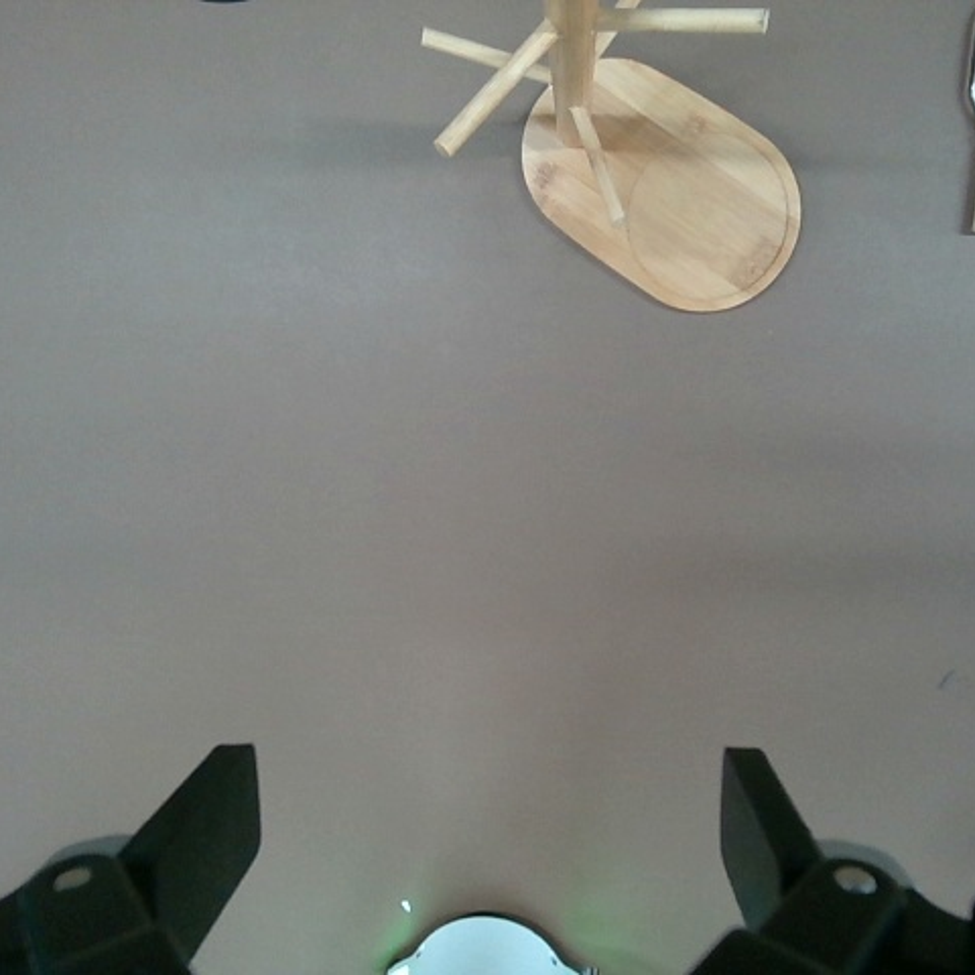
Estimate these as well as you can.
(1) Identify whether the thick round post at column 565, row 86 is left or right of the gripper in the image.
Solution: Right
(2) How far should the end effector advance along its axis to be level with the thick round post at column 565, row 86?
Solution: 29.8 centimeters
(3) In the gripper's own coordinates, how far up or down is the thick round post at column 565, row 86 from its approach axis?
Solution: Up by 26.6 centimeters
